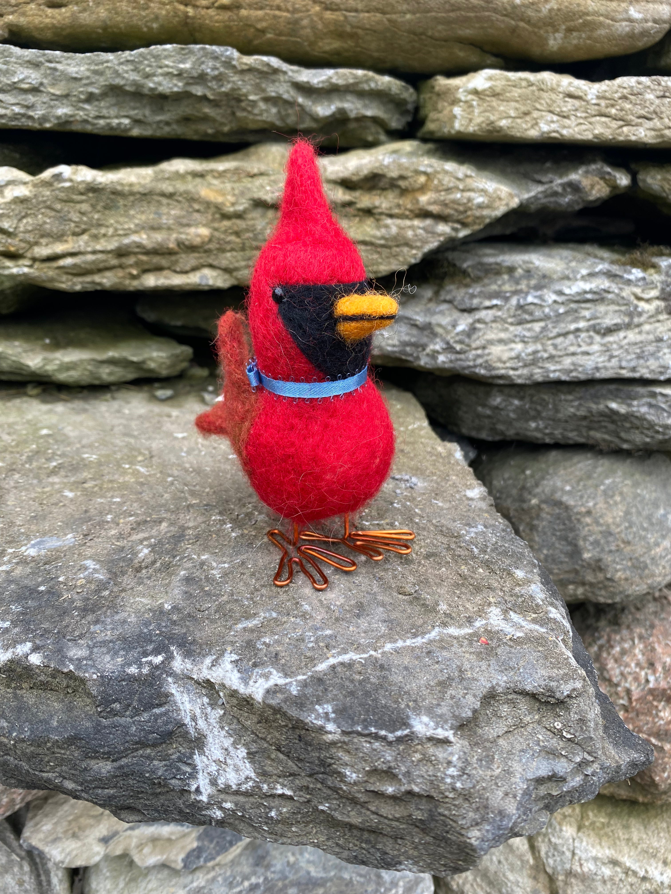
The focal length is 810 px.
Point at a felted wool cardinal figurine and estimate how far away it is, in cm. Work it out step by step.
Position in the image: (307, 383)
Edge pixels: (296, 144), (318, 587)
Apparent size = sqrt((318 - 296)**2 + (587 - 144)**2) = 444 px
Physical size ~ 12.0 cm
Distance = focal length * physical size / apparent size = 810 * 12.0 / 444 = 21.9 cm
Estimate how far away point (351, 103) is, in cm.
31.9
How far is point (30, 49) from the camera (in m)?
0.29
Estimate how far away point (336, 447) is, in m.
0.22
